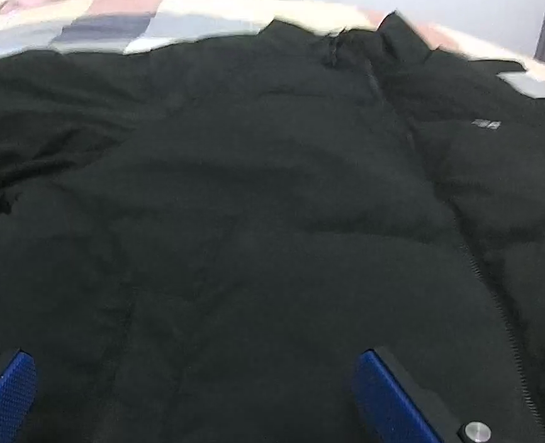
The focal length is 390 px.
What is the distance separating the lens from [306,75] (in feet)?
1.13

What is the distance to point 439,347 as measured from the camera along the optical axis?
156 mm

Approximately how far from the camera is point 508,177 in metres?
0.27

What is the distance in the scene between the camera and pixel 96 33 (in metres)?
0.58

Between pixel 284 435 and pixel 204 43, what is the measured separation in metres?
0.38

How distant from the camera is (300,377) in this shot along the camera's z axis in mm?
140

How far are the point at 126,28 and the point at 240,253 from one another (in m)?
0.60

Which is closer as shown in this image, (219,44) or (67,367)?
(67,367)

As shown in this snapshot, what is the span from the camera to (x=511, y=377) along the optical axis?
0.15m

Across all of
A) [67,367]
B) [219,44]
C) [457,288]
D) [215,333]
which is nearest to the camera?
[67,367]

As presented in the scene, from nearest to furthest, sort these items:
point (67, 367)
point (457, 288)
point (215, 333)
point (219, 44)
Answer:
point (67, 367) < point (215, 333) < point (457, 288) < point (219, 44)

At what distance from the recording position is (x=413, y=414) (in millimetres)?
82

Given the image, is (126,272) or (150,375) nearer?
(150,375)

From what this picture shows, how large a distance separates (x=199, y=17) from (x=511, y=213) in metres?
0.62

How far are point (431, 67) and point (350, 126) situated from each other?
0.19 metres

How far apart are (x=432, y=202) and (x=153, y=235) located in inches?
6.79

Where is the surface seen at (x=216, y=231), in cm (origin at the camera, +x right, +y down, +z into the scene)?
(-2.8, 0.5, 19.5)

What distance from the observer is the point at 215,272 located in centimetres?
17.6

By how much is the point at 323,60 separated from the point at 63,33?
523mm

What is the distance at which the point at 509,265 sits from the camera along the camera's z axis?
20.9 cm

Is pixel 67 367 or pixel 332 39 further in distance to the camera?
pixel 332 39

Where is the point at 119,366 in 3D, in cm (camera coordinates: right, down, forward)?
(-5.9, 5.8, 13.6)

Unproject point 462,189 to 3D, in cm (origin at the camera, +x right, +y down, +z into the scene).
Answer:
(14.3, -2.4, 26.3)
